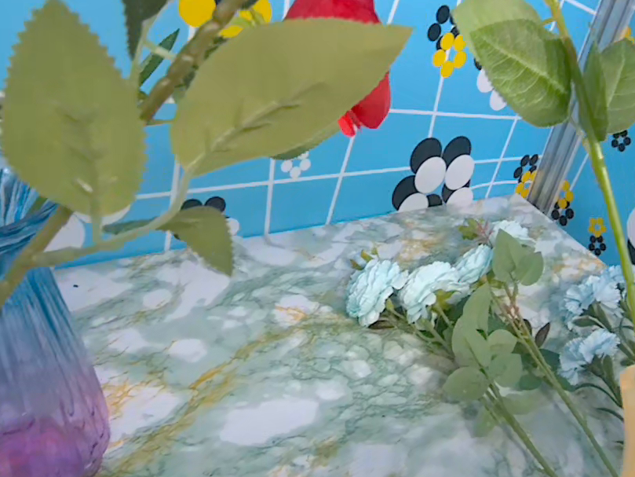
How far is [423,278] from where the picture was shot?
21.99 inches

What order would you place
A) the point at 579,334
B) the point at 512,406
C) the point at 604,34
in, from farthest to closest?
1. the point at 604,34
2. the point at 579,334
3. the point at 512,406

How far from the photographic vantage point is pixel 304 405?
0.486 meters

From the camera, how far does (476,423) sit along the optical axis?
0.485 m

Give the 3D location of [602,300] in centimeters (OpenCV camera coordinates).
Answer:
(35.3, 7.1, 60.6)

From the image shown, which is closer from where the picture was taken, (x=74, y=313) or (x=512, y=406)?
(x=512, y=406)

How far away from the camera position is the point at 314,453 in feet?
1.472

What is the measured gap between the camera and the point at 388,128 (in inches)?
27.07

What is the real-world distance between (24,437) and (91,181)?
0.908 ft

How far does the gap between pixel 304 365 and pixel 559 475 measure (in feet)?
0.839

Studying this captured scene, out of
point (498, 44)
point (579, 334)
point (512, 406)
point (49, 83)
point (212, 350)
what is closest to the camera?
point (49, 83)

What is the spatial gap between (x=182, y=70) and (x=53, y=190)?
0.044m

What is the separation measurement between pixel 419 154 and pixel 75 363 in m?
0.512

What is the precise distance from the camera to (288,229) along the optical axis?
701 mm

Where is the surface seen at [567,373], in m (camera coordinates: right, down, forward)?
(0.272, 0.136, 0.536)

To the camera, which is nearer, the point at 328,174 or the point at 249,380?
the point at 249,380

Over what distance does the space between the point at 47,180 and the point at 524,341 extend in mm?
531

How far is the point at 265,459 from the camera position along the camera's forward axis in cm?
43.9

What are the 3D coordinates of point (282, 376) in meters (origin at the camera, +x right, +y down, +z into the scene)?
(-0.029, 0.122, 0.510)

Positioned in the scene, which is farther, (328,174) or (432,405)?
(328,174)

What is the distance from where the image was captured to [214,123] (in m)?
0.146

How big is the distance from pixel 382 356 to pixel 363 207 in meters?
0.251

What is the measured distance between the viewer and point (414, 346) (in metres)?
0.562
